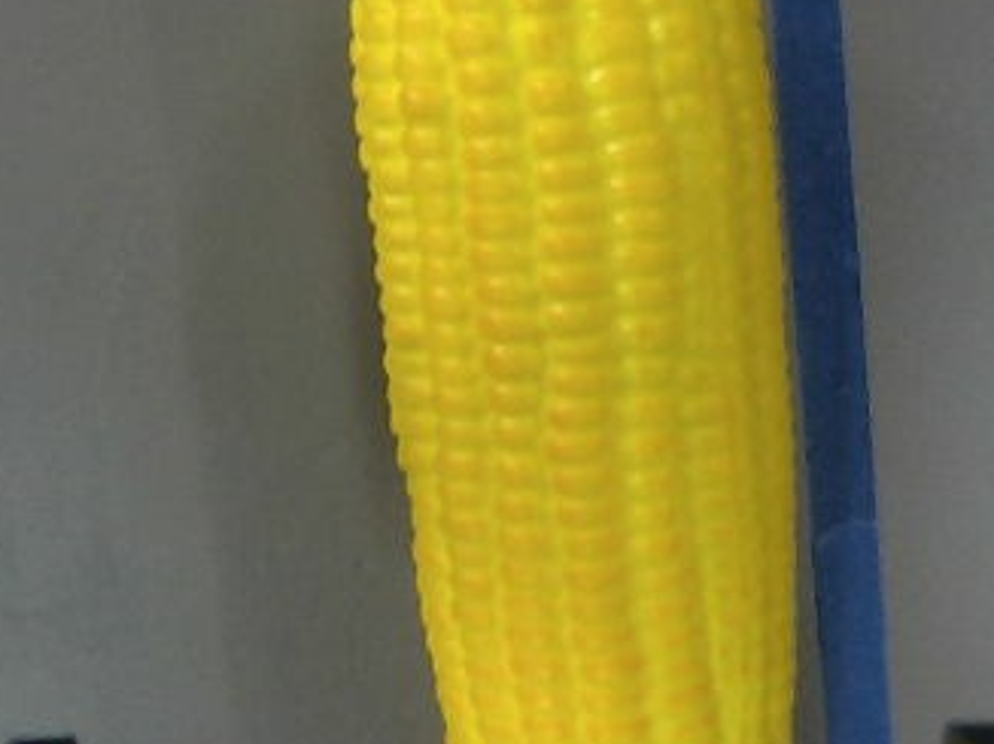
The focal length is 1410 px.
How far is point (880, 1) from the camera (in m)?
0.20
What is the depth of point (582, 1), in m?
0.15
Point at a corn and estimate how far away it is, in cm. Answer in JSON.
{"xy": [557, 25], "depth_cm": 15.4}
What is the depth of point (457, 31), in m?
0.16
